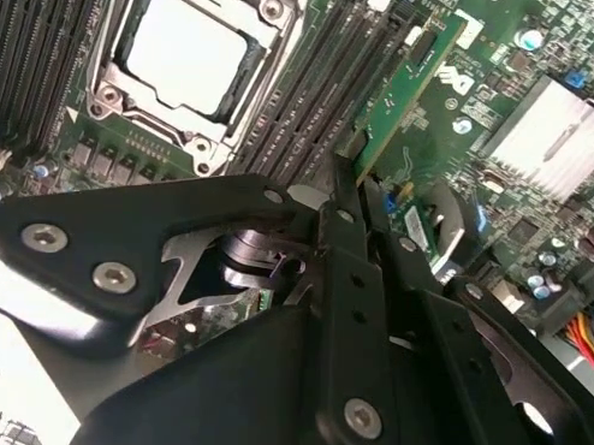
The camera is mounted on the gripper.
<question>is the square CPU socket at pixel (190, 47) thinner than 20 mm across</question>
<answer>no</answer>
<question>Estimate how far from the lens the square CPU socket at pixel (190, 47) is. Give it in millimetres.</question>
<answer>201</answer>
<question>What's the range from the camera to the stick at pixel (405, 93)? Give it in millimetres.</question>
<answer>156</answer>
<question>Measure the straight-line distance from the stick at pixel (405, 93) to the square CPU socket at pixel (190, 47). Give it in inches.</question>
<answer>3.9</answer>
